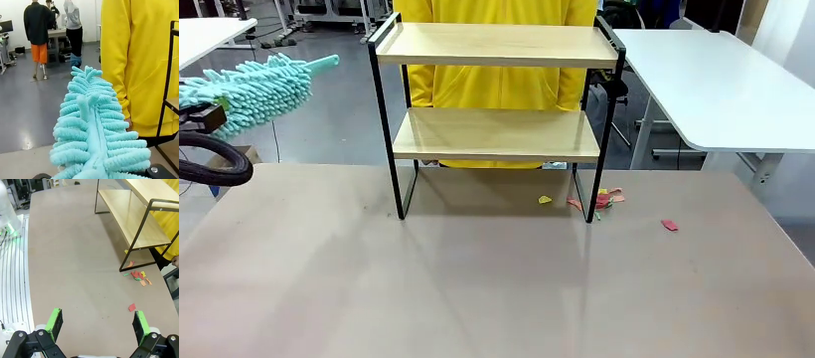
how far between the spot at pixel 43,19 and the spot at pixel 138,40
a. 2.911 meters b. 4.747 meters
a
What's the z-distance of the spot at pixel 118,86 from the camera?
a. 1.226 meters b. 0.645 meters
b
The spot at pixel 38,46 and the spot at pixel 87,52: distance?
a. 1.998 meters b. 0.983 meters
a
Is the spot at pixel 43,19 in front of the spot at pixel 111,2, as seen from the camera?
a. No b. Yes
a
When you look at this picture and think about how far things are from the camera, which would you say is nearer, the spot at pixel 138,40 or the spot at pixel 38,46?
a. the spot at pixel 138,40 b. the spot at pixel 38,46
a
